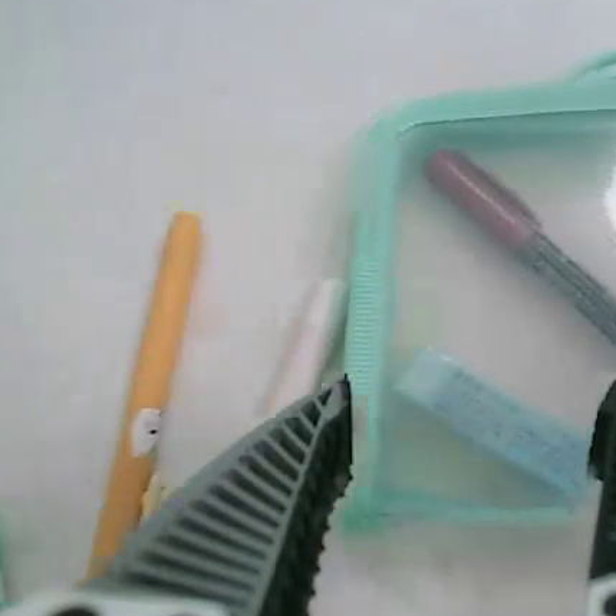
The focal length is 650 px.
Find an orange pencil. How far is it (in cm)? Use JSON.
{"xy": [154, 366], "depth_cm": 20.5}
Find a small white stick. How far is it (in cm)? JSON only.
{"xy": [305, 345], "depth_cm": 20.8}
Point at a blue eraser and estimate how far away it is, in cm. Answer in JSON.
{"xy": [484, 417], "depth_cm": 19.4}
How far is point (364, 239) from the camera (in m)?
0.20
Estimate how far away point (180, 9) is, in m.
0.26
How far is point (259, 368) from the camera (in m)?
0.21
